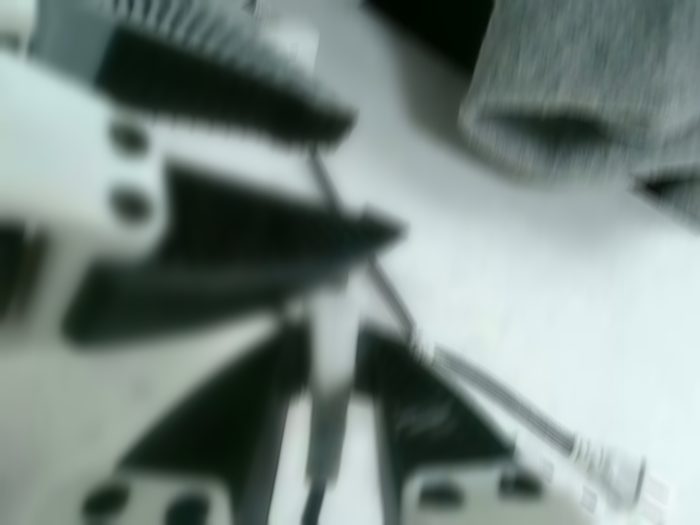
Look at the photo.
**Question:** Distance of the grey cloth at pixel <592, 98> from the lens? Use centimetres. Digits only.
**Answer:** 27.5

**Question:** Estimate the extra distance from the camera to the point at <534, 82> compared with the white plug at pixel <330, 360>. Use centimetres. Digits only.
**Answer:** 16.2

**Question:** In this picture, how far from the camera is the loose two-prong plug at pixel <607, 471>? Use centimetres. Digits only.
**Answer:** 25.3

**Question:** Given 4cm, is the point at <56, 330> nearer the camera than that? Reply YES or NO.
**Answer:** NO

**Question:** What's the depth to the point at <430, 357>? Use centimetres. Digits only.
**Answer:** 25.1

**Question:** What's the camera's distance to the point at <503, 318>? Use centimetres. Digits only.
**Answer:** 29.6

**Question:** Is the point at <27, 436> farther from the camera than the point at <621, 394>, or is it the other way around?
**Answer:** point at <621, 394>

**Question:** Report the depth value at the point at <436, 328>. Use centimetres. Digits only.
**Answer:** 27.6

